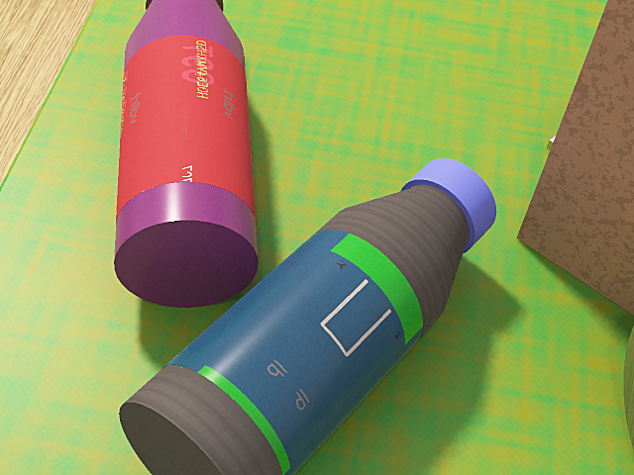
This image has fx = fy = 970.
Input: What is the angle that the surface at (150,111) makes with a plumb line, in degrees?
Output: 60
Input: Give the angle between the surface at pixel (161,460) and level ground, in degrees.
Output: 90
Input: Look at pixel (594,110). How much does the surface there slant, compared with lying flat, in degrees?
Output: 90
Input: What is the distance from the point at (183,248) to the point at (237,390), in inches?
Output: 2.4
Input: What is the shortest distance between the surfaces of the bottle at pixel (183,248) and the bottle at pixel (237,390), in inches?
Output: 0.3
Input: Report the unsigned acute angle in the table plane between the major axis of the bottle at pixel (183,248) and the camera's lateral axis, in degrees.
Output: 85
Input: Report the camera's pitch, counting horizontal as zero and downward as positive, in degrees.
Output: 50
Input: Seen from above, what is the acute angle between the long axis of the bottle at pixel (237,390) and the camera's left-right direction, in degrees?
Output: 51
